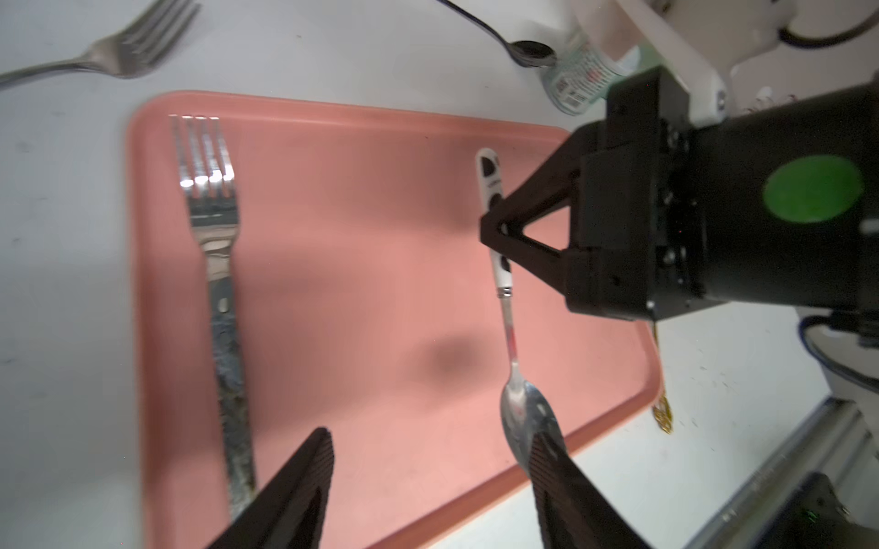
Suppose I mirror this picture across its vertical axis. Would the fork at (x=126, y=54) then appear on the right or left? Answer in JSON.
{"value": "right"}
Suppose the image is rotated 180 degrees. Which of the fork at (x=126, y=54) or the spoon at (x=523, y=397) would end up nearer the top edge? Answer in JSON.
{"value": "the spoon"}
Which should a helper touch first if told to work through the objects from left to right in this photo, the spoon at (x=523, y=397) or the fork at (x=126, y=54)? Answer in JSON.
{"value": "the fork"}
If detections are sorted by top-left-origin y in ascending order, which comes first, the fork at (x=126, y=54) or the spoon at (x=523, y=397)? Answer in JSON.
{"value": "the fork"}
